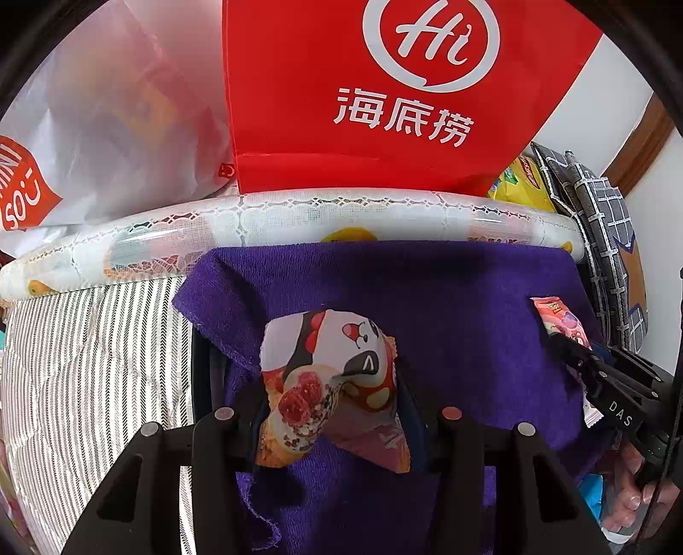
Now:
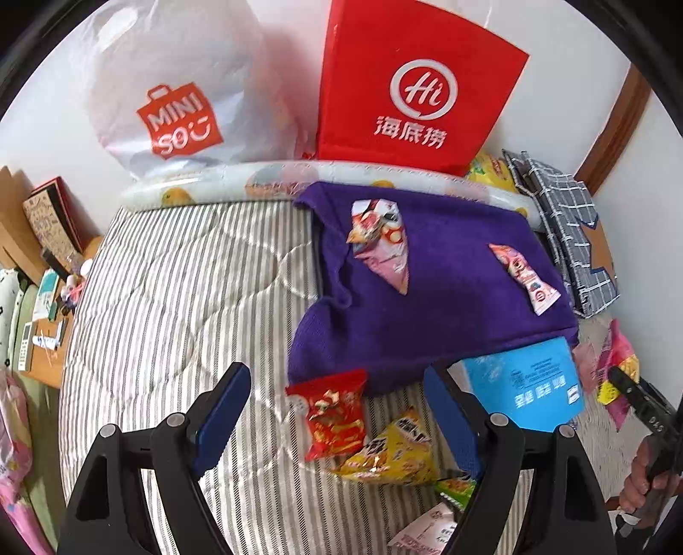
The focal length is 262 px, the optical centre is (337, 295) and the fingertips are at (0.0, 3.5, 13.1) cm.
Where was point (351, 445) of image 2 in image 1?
out of view
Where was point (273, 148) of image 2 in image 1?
[151, 179]
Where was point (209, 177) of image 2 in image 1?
[60, 262]
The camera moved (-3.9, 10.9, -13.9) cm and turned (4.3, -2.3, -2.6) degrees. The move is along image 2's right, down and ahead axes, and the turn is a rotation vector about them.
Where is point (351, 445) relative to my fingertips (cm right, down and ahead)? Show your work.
In image 1: out of view, so can't triangulate
Estimated depth ≈ 15.8 cm
Right of the camera ≈ 1.0 cm
Down from the camera ≈ 10.3 cm
Offset = (right, down, depth) - fingertips = (1.0, 10.3, 15.8) - (0.0, 3.5, 13.1) = (1.0, 6.8, 2.7) cm
Would closing now pinch that exact spot? no
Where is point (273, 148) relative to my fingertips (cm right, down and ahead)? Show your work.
In image 1: (151, 179)
Lens distortion: too large to triangulate
Estimated depth ≈ 27.5 cm
Right of the camera ≈ -7.7 cm
Down from the camera ≈ -17.9 cm
Offset = (right, down, depth) - fingertips = (-7.7, -17.9, 27.5) - (0.0, 3.5, 13.1) = (-7.7, -21.4, 14.4) cm
Would closing now pinch that exact spot? no
